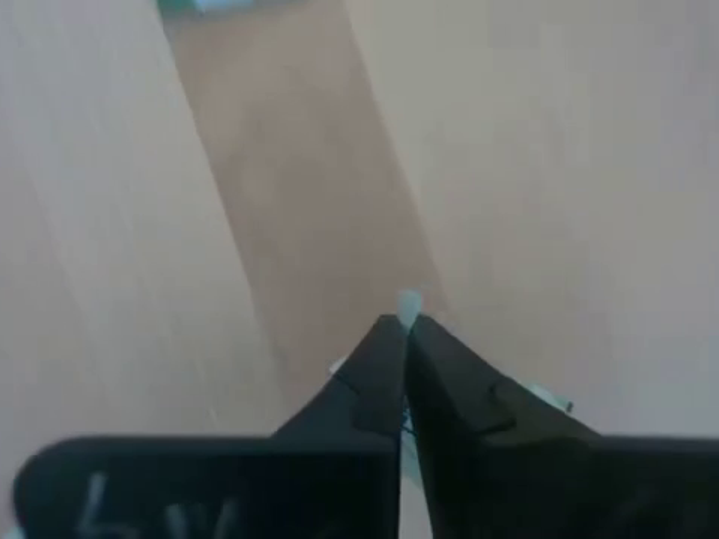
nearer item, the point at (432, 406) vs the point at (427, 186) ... the point at (432, 406)
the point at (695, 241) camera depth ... 14 centimetres
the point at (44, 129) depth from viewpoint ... 13 centimetres
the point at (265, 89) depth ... 13 centimetres
